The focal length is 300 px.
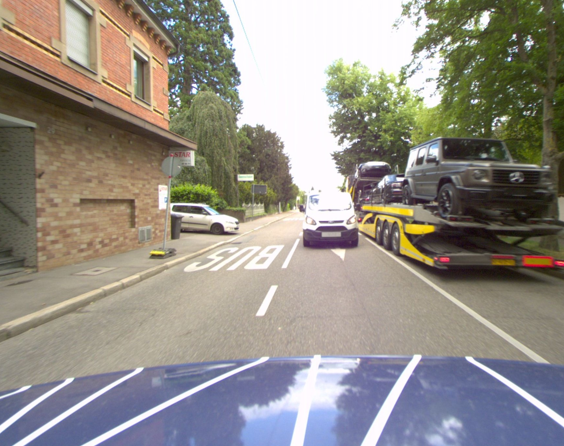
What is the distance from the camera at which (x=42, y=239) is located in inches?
276

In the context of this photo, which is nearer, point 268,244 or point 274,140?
point 268,244

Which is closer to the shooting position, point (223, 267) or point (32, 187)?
point (32, 187)

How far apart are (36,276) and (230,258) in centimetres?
455

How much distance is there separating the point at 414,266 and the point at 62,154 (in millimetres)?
8488

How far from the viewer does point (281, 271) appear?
7.62 m

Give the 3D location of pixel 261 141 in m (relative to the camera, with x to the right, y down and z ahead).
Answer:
(-2.49, -11.32, 41.24)

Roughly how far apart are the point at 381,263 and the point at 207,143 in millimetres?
16992

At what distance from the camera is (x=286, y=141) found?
145 feet

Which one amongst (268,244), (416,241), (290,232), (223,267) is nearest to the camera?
(416,241)

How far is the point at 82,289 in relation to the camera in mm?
6279

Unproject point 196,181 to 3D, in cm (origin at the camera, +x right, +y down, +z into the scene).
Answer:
(-534, -271, 1992)

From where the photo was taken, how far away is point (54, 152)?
721 centimetres

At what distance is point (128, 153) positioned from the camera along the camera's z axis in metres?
9.73

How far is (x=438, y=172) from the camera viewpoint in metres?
6.16

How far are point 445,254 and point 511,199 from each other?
2219 mm

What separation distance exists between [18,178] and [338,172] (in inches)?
1136

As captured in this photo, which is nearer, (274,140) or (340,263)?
(340,263)

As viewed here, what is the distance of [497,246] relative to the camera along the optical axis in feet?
22.7

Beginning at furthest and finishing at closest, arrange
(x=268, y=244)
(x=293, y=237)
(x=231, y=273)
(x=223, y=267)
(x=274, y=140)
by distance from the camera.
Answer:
(x=274, y=140) > (x=293, y=237) > (x=268, y=244) > (x=223, y=267) > (x=231, y=273)

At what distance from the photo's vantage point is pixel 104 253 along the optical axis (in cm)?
883

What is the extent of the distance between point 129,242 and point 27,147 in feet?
12.8

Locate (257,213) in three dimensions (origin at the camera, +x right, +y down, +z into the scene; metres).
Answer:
(-2.15, -0.97, 29.52)
